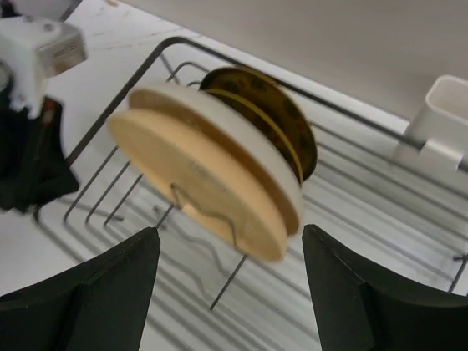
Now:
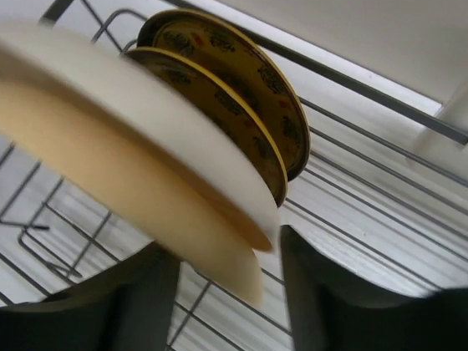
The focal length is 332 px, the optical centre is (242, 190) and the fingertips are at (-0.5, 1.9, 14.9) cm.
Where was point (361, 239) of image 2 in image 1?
[361, 228]
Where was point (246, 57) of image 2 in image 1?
[274, 94]
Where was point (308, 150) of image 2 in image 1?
[316, 159]
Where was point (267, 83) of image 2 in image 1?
[288, 111]
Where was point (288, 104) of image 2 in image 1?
[303, 126]
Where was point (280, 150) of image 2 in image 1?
[299, 158]
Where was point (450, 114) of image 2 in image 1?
[410, 131]
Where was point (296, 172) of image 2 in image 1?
[308, 174]
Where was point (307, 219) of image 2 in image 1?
[320, 213]
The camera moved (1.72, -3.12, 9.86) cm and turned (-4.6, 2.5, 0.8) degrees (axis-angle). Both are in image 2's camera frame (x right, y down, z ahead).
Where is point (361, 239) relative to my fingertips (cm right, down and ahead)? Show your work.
Same point in image 1: (361, 228)
Lens distortion: small
With the camera's turn undone = (361, 228) rotated by (4.6, -2.5, -0.8) degrees = (345, 199)
Parallax in y = 199 − 239 = -40 px
Pixels from centre = 199 − 190 = 9 px
Depth = (focal length × move down − pixels from centre × move ahead) / parallax = (332 × (-3.12) − 9 × 9.86) / (-40) = (-1035.84 − 88.74) / (-40) = -1124.58 / (-40) = 28.1 cm
Right of the camera = (x − centre x) × depth / focal length = (361 − 242) × 28.1 / 332 = 10.1 cm
Down from the camera = (y − centre y) × depth / focal length = (239 − 190) × 28.1 / 332 = 4.1 cm
From the fingertips = (right, down, depth) − fingertips = (10.1, 4.1, 28.1) − (-0.5, 1.9, 14.9) = (10.6, 2.2, 13.2) cm
Between the fingers? no
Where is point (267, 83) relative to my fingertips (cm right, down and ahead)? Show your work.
Same point in image 1: (288, 111)
Lens distortion: too large to triangulate
Estimated depth ≈ 17.8 cm
Right of the camera = (x − centre x) × depth / focal length = (267 − 242) × 17.8 / 332 = 1.3 cm
Down from the camera = (y − centre y) × depth / focal length = (83 − 190) × 17.8 / 332 = -5.7 cm
From the fingertips = (right, down, depth) − fingertips = (1.3, -5.7, 17.8) − (-0.5, 1.9, 14.9) = (1.8, -7.6, 2.9) cm
Between the fingers? no
